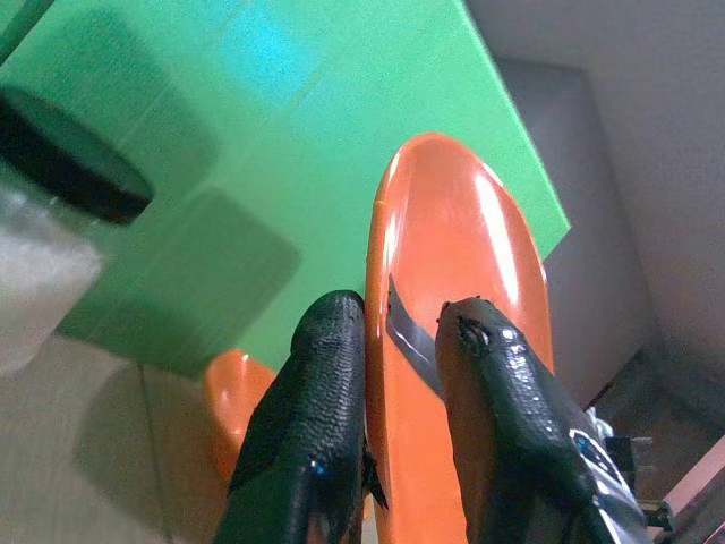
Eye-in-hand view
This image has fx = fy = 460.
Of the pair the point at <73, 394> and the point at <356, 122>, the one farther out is the point at <356, 122>.
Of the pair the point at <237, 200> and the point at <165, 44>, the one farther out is the point at <237, 200>.
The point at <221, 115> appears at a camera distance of 0.395 meters.
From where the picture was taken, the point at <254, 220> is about 0.453 meters away.
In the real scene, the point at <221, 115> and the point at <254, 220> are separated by 0.103 meters, point to point.
